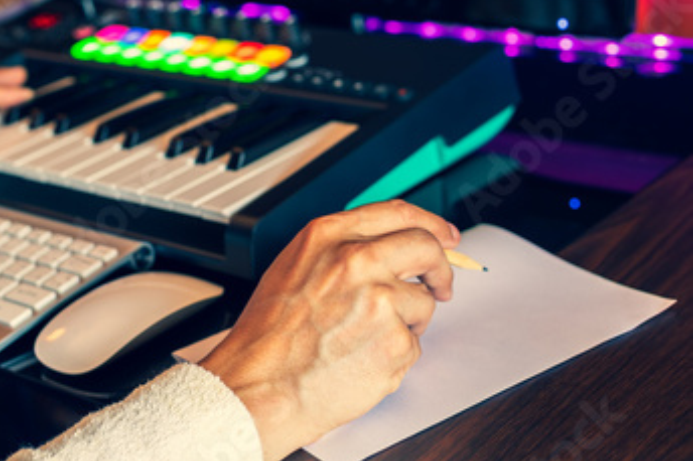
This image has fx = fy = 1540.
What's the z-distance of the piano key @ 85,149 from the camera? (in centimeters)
104.0 cm
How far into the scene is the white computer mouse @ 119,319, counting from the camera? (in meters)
0.857 m
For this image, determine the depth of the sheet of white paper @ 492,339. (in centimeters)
82.4 cm
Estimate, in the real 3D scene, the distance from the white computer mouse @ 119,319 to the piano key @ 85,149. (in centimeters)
20.9 cm
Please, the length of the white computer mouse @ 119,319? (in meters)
0.109 m
